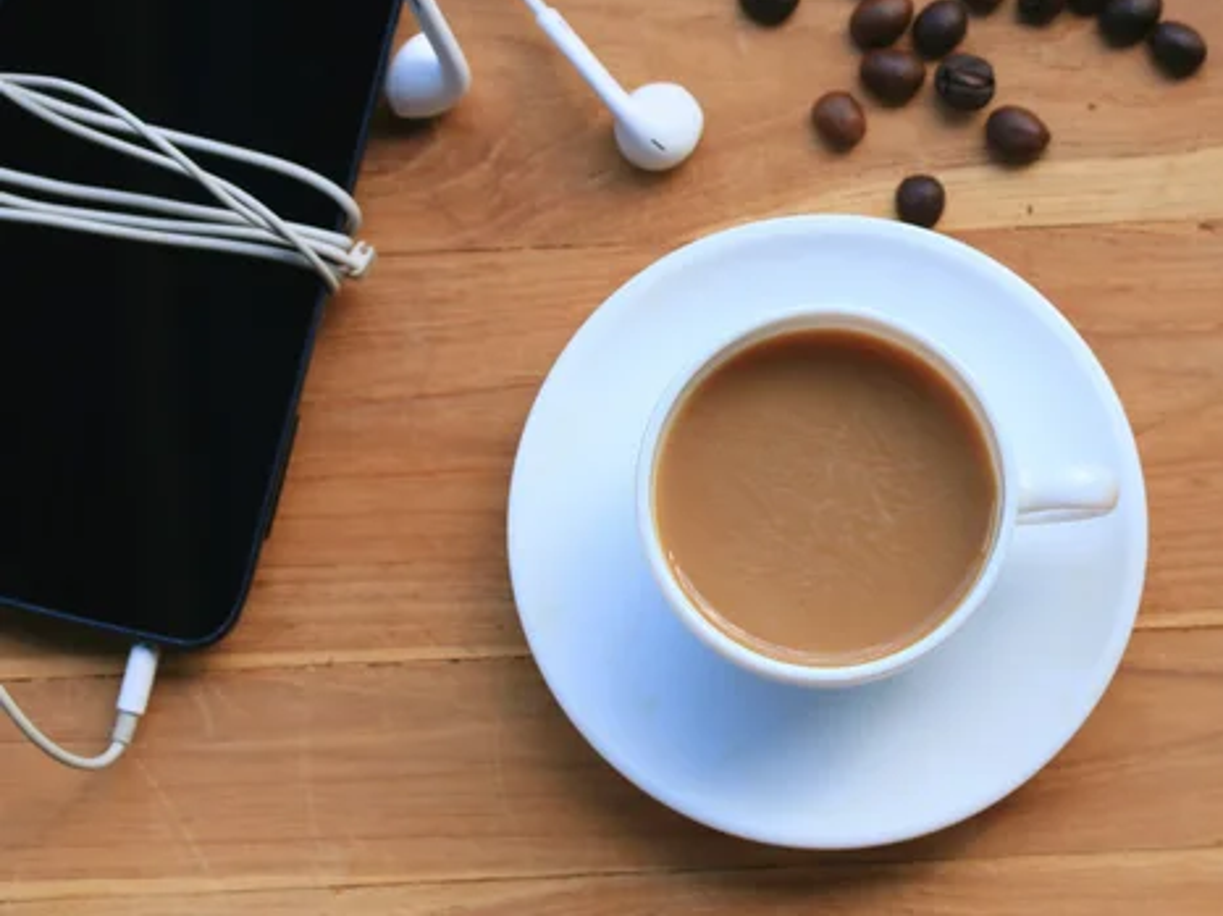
<question>The white saucer at pixel [820, 730] to the white coffee cup at pixel [1009, 513], how far?
(A) 6.3 centimetres
(B) 28.7 centimetres
(C) 13.4 centimetres</question>
<answer>A</answer>
<question>From pixel [964, 137], how far is pixel [799, 43]?
(A) 2.6 centimetres
(B) 1.0 centimetres
(C) 1.6 centimetres
(D) 4.1 centimetres</question>
<answer>D</answer>
<question>Quick one: depth of the white saucer?
(A) 93.6 centimetres
(B) 50.2 centimetres
(C) 26.9 centimetres</question>
<answer>B</answer>
<question>Does the white coffee cup fall at a range of less than 90 centimetres from the camera?
(A) Yes
(B) No</question>
<answer>A</answer>
<question>Camera-to-pixel [85, 660] range?
(A) 53.4 centimetres
(B) 28.5 centimetres</question>
<answer>A</answer>
